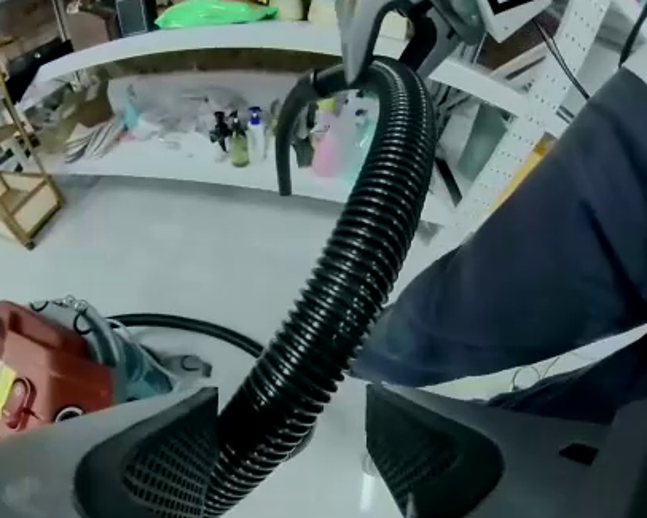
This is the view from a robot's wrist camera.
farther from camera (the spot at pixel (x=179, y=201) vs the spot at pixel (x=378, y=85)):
spot at pixel (x=179, y=201)
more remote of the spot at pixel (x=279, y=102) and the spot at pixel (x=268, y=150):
spot at pixel (x=279, y=102)
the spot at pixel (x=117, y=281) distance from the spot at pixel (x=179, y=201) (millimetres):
397
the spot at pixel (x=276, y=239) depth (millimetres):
820
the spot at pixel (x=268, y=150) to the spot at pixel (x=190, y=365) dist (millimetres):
697
